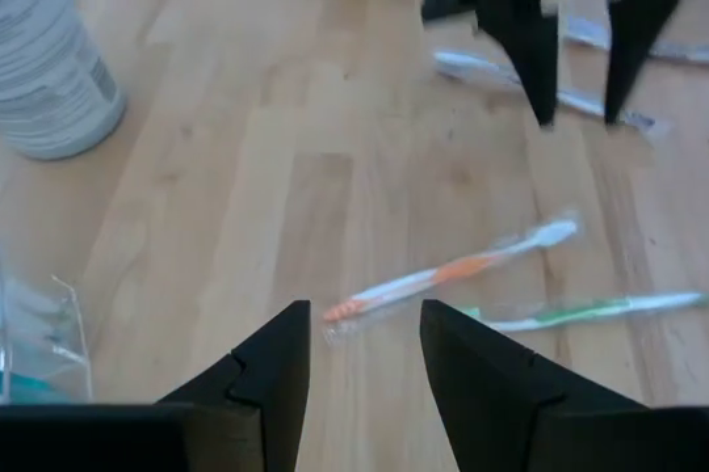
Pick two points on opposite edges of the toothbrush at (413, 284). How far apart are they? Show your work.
Actual size ≈ 19.4 cm
Opposite edges: (323, 317), (577, 225)
Size in the image = √((577 − 323)² + (317 − 225)²) = 270 px
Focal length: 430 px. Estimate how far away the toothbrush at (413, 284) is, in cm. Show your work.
Distance from the camera = focal length × actual size ÷ size in the image = 430 × 19.4 ÷ 270 = 30.9 cm
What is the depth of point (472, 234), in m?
0.307
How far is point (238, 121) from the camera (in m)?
0.369
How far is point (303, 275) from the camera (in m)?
0.299
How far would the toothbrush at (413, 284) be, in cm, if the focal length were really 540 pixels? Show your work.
Distance from the camera = focal length × actual size ÷ size in the image = 540 × 19.4 ÷ 270 = 38.8 cm
